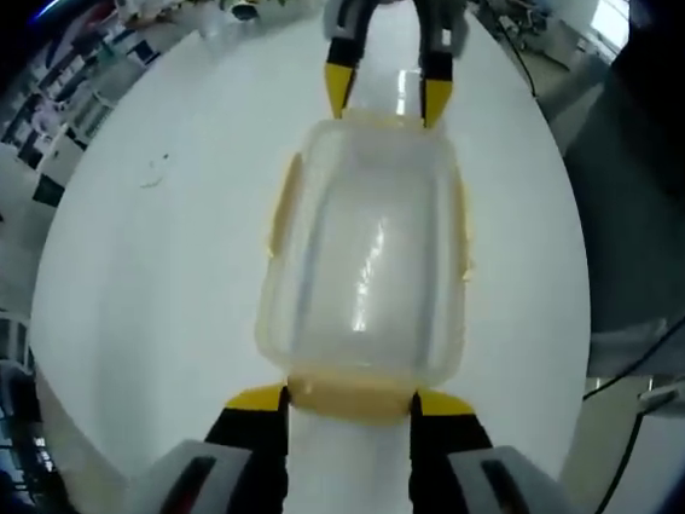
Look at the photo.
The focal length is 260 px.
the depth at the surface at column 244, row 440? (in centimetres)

Roughly 6.1 centimetres.

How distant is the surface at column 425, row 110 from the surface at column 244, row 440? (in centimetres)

Roughly 21.1 centimetres.

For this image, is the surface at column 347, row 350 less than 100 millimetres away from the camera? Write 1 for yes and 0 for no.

0

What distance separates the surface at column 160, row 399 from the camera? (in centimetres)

Roughly 19.7 centimetres.

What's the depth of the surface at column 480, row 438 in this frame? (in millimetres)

Roughly 59 millimetres.

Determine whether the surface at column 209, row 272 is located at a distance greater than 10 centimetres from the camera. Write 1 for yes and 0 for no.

1

